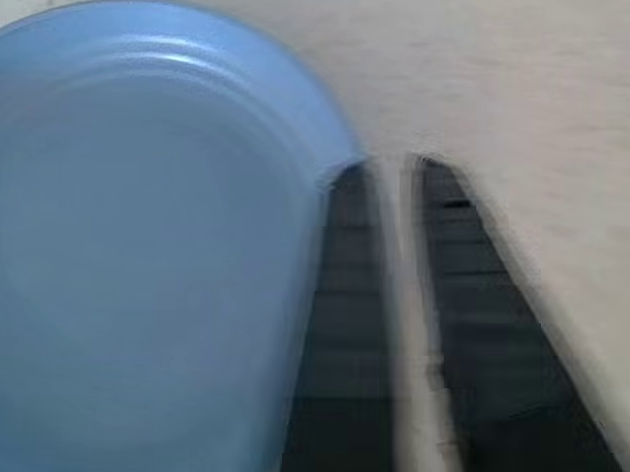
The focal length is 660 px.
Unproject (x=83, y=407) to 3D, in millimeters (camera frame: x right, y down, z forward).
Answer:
(-88, 65, 254)

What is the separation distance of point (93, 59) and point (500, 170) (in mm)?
179

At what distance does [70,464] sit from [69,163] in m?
0.120

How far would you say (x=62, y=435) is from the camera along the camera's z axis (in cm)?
25.2

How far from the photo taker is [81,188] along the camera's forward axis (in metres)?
0.276

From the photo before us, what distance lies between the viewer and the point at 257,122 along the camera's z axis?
0.269m

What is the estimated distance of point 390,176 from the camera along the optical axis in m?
0.268

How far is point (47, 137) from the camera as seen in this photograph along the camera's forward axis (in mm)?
281

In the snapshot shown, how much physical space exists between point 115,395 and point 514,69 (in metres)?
0.211

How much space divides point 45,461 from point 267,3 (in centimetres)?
21.0

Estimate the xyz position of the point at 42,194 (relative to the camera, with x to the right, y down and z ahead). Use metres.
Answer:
(-0.113, -0.017, 0.276)

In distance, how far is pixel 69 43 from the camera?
27.9 cm

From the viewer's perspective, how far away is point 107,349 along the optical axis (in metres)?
0.260

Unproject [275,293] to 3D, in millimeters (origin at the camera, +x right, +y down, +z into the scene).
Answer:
(-15, 22, 253)

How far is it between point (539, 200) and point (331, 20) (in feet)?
0.397

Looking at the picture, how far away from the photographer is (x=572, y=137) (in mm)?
267

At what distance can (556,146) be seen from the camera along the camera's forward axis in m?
0.267

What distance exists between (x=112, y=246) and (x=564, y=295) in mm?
181
